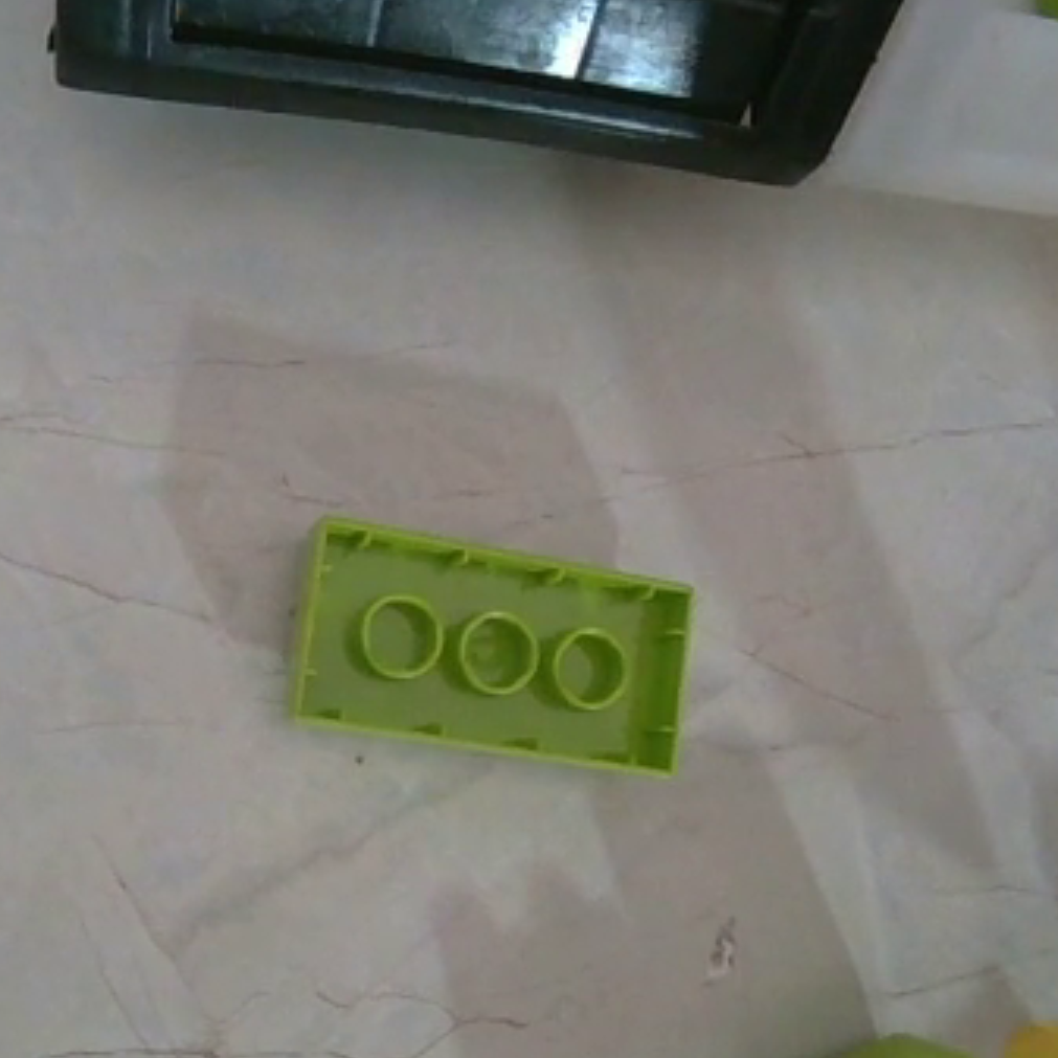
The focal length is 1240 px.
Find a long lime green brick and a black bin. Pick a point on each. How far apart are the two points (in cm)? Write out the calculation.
Long lime green brick: pixel (456, 642), depth: about 19.3 cm
Black bin: pixel (707, 45), depth: about 18.2 cm
Gap in the image plane: about 9.6 cm
Depth gap = 19.3 - 18.2 = 1.1 cm
Straight-line distance = sqrt(gap in the image plane^2 + depth gap^2) = sqrt(9.6^2 + 1.1^2) = 9.7 cm
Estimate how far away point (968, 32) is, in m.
0.182
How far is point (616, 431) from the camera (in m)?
0.217
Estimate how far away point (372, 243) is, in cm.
20.8
